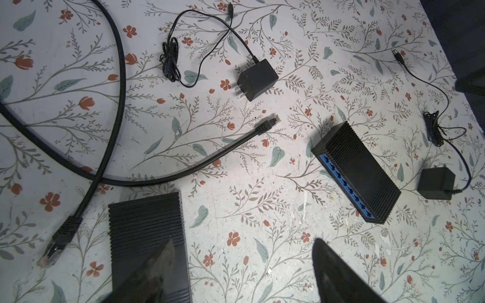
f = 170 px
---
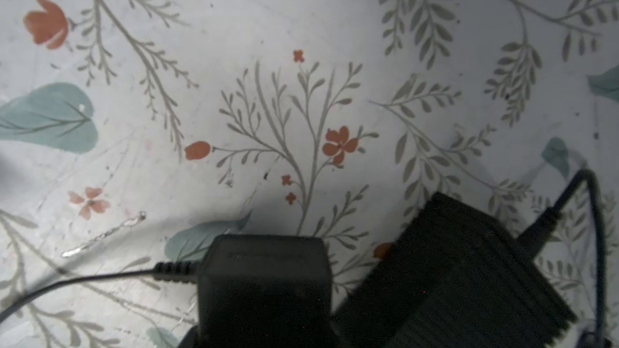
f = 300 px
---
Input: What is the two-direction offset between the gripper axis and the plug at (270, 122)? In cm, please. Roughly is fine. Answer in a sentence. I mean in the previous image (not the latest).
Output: Adjust 4 centimeters right and 1 centimeter up.
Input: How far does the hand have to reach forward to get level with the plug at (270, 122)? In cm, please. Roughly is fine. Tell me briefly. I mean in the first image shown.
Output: Roughly 18 centimeters.
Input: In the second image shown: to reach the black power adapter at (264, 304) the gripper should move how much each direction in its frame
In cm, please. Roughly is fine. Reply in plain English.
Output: 0 centimeters right, 3 centimeters up and 1 centimeter back, relative to the hand.
